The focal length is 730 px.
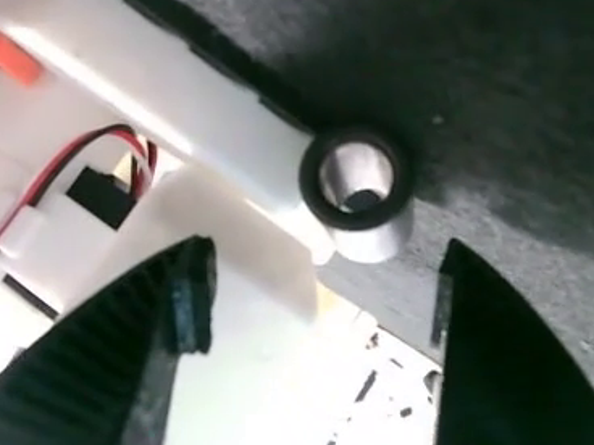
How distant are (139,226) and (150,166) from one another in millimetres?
18

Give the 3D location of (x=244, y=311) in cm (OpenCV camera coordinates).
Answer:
(-1.1, 1.8, 14.9)

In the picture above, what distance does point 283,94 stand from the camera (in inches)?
5.19

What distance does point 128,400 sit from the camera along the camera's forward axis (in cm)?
9.5

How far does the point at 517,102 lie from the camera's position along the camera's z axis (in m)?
0.076

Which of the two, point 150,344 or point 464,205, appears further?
point 464,205

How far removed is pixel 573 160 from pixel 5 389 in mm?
74

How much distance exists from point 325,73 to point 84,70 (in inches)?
1.98

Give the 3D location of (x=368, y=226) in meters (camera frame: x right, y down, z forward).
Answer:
(0.011, 0.001, 0.115)

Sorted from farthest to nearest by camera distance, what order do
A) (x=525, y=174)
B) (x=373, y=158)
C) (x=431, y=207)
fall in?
(x=431, y=207) → (x=373, y=158) → (x=525, y=174)

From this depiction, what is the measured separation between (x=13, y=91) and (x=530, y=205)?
0.375 feet

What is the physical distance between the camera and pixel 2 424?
0.088 m

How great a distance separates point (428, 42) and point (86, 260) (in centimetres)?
10.5

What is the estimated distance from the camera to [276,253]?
15.3 cm

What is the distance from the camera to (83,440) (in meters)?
0.087

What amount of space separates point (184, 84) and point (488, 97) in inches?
2.61

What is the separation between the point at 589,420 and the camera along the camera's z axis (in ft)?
0.296

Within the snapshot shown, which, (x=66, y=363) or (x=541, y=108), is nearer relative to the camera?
(x=541, y=108)

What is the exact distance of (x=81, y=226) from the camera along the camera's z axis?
158 mm

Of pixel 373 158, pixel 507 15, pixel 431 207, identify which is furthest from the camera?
pixel 431 207

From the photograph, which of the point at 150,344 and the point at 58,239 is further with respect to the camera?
the point at 58,239

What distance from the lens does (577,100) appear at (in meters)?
0.068

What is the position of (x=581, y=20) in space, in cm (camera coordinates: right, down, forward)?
(2.2, -1.6, 5.6)
